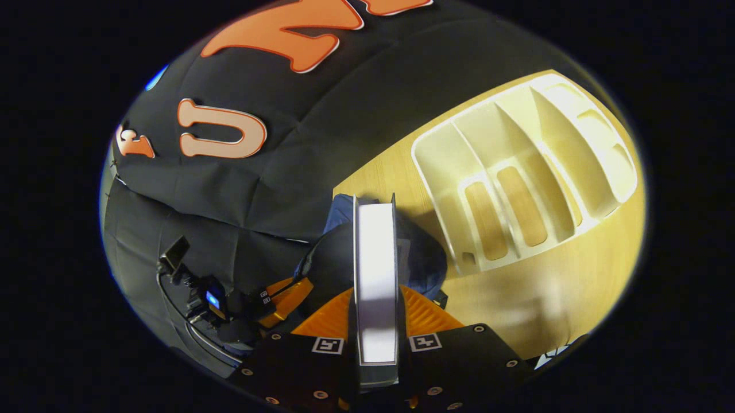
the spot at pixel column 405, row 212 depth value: 49.2 cm
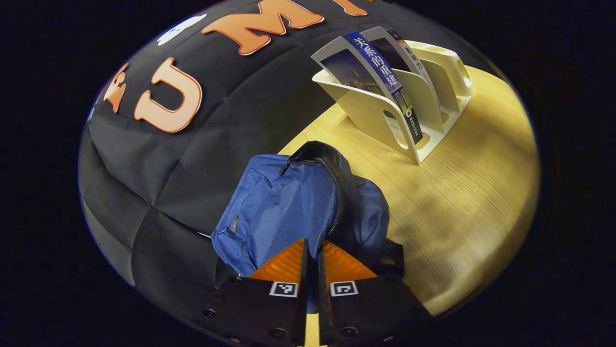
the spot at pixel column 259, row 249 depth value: 24.2 cm
